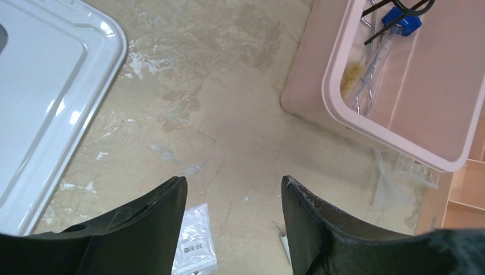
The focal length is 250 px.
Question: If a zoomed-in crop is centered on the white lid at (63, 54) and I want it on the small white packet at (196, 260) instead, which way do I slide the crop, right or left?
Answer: Right.

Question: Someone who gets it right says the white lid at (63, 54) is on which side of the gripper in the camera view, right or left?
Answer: Left.

